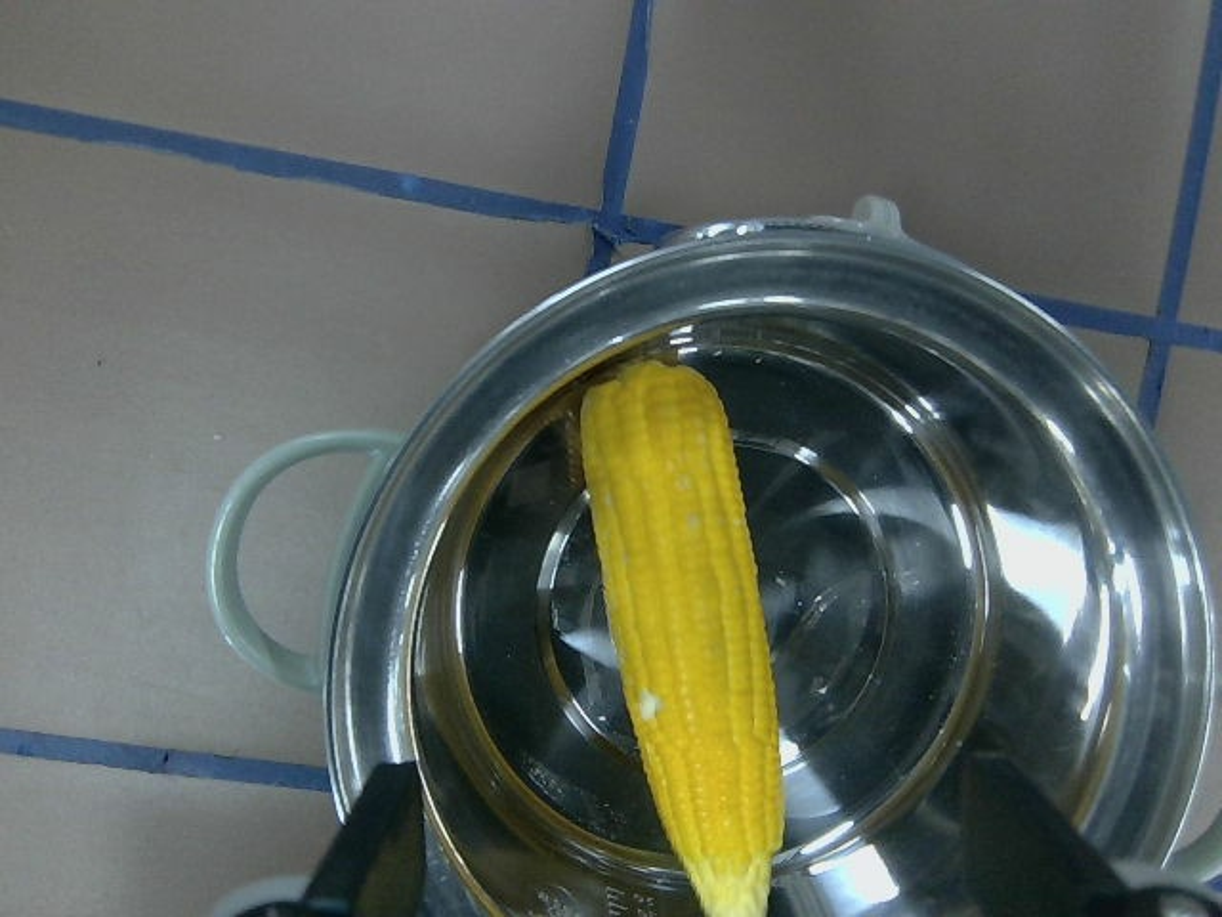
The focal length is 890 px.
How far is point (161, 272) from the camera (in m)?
0.339
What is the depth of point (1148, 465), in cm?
24.2
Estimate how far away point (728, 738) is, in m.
0.276
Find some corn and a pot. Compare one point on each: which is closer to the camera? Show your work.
Corn: pixel (684, 612), depth: about 26.8 cm
Pot: pixel (982, 577), depth: about 31.1 cm
Depths: 26.8 < 31.1
Answer: corn
